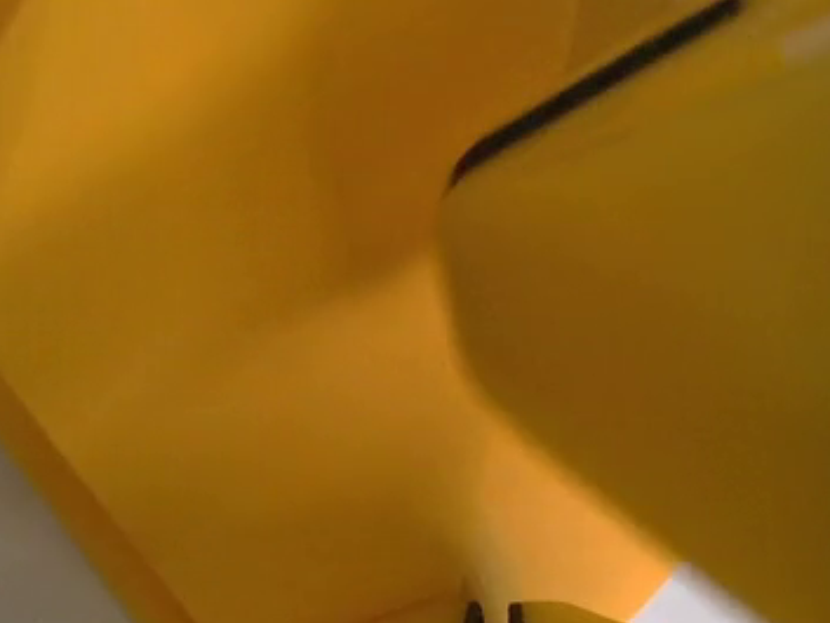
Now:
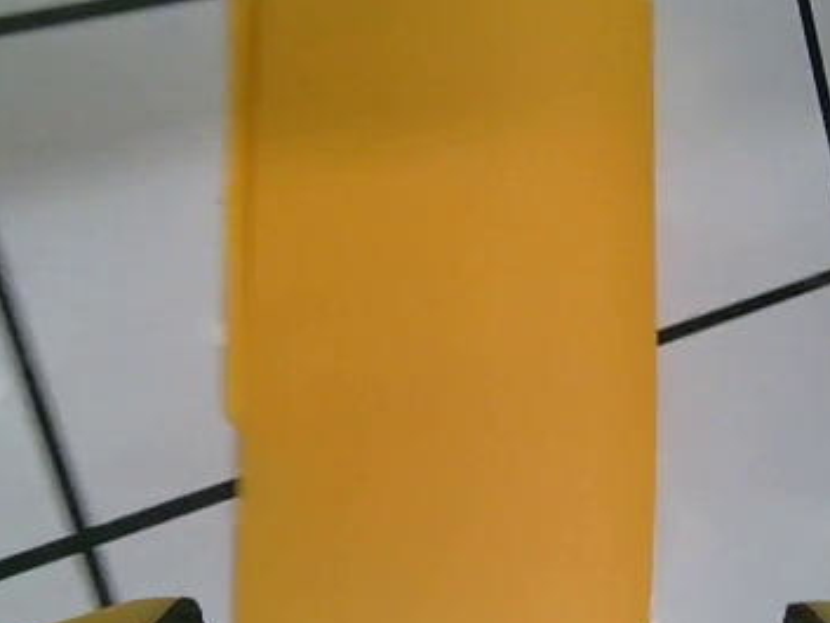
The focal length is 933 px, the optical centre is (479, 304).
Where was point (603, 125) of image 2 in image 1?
out of view
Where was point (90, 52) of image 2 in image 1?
out of view
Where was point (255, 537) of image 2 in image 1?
out of view
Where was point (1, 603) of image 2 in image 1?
out of view
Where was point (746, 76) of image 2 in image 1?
out of view
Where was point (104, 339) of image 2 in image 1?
out of view
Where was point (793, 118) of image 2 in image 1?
out of view
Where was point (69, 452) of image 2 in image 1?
out of view
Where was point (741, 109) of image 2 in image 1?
out of view
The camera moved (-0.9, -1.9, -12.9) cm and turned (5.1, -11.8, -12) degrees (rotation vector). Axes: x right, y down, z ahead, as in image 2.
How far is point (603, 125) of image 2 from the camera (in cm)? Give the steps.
Same point in image 1: out of view, so can't triangulate
Depth by eye: about 21.9 cm
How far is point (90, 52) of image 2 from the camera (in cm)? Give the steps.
Same point in image 1: out of view, so can't triangulate
Depth by eye: about 18.1 cm
